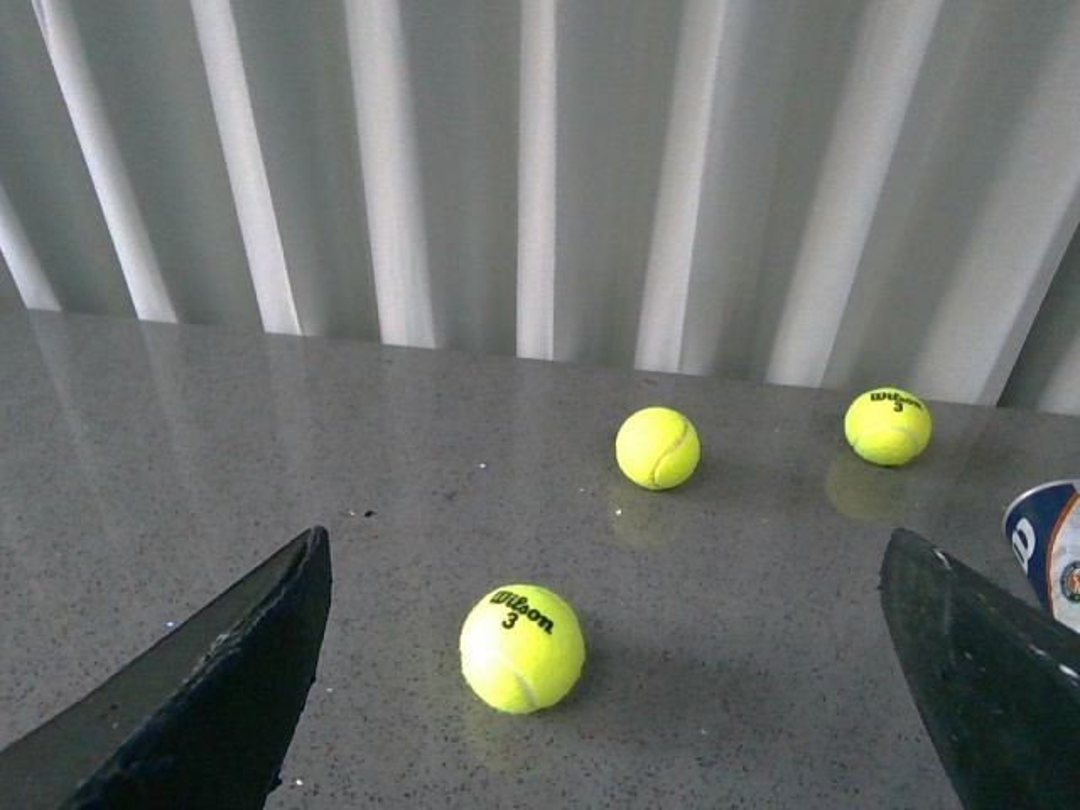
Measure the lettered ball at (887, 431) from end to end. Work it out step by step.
Actual size ~ 6.7 cm
Opposite edges: (887, 388), (887, 464)
Size in pixels = 464 - 388 = 76 px
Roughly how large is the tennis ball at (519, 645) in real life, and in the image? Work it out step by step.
Actual size ~ 6.5 cm
Opposite edges: (500, 588), (540, 708)
Size in pixels = sqrt((540 - 500)**2 + (708 - 588)**2) = 126 px
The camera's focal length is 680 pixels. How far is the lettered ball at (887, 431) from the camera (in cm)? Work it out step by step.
Distance from the camera = focal length * actual size / size in pixels = 680 * 6.7 / 76 = 59.9 cm
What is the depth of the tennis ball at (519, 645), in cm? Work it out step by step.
Distance from the camera = focal length * actual size / size in pixels = 680 * 6.5 / 126 = 35.1 cm
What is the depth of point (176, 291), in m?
0.786
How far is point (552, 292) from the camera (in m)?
0.699
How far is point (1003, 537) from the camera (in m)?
0.521
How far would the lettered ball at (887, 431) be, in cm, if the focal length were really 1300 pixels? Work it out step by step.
Distance from the camera = focal length * actual size / size in pixels = 1300 * 6.7 / 76 = 114.6 cm
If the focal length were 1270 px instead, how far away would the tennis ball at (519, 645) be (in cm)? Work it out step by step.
Distance from the camera = focal length * actual size / size in pixels = 1270 * 6.5 / 126 = 65.5 cm
